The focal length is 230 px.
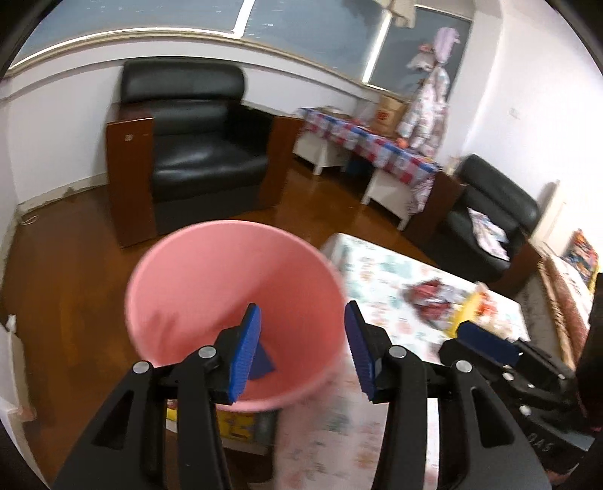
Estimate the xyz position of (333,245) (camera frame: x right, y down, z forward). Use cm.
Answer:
(5.1, -0.5, 38.3)

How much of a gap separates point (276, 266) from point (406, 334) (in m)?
0.201

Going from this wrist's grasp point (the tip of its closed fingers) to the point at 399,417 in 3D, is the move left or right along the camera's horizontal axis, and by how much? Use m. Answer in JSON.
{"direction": "right", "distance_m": 0.026}

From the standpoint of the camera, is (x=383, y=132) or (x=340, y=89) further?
(x=340, y=89)

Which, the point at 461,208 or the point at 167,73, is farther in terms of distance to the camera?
the point at 461,208

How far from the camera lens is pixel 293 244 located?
0.970 feet

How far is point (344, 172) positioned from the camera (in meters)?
2.249

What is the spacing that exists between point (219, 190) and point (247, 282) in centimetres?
74.5

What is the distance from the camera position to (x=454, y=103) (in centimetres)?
137.6

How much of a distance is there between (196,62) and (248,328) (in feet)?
5.050

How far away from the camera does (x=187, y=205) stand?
35.62 inches

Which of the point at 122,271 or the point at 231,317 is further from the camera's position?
the point at 122,271

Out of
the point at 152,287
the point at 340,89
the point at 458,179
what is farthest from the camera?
the point at 340,89

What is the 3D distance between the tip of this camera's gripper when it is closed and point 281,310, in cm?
21.6

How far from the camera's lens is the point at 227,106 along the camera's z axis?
44.84 inches

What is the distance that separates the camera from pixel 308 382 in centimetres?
16.7

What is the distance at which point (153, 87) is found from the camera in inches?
31.45

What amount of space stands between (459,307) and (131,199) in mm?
1011

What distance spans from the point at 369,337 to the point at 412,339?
9.36 inches

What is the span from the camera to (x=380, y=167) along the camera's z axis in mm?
1524

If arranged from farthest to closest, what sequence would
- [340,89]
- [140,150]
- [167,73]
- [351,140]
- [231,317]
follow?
[340,89] → [351,140] → [167,73] → [140,150] → [231,317]

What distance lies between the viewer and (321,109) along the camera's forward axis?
189.9 centimetres

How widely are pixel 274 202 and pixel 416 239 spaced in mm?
981

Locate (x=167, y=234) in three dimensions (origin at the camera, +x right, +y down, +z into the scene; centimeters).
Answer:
(-60.7, -6.3, 92.0)

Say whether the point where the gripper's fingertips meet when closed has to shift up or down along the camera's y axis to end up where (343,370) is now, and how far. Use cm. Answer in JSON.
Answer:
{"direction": "down", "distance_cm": 8.9}

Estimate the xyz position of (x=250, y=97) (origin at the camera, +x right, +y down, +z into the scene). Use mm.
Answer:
(-394, -1131, 1440)

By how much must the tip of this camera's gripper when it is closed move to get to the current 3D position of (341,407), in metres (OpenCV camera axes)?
(0.036, 0.112, 0.046)
